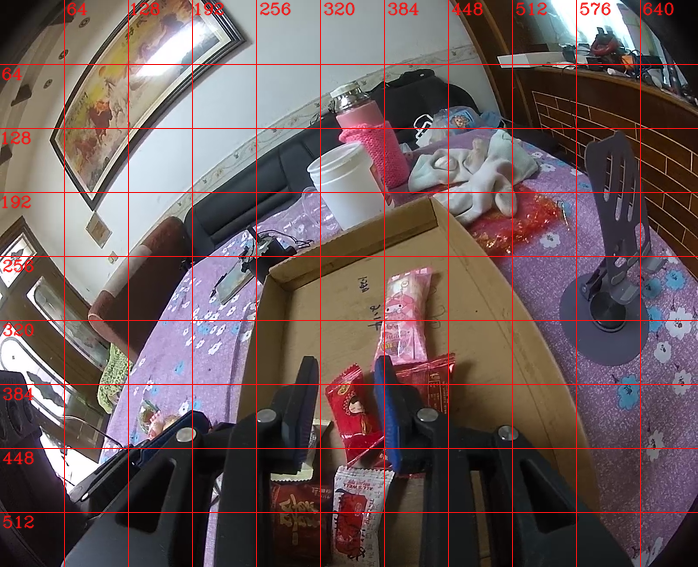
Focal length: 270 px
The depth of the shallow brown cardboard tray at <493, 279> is 16.4 centimeters.
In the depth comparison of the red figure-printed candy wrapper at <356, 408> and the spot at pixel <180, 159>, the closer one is the red figure-printed candy wrapper at <356, 408>.
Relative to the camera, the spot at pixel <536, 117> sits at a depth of 75.7 centimeters.
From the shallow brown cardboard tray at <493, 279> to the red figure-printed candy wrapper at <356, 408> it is 12.5 centimeters.
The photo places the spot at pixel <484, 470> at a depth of 6.0 centimeters.
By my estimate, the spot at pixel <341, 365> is 21.3 centimeters from the camera.
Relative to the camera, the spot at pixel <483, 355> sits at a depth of 16.0 centimeters.
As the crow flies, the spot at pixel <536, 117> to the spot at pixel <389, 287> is 122.8 centimeters.
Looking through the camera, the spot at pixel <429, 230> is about 27.4 centimeters away.
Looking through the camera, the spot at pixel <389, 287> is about 22.1 centimeters away.
